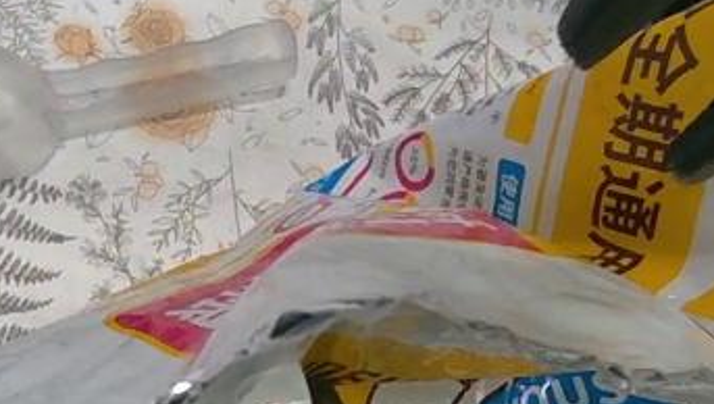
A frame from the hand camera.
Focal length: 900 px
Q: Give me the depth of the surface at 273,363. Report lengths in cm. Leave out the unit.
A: 11.1
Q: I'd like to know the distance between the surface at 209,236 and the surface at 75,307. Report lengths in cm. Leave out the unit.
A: 6.6
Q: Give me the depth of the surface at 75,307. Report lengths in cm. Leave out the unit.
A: 37.1
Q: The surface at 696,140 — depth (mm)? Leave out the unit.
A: 120
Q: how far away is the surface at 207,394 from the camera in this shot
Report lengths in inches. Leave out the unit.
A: 4.1
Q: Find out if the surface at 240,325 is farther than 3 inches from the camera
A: Yes.
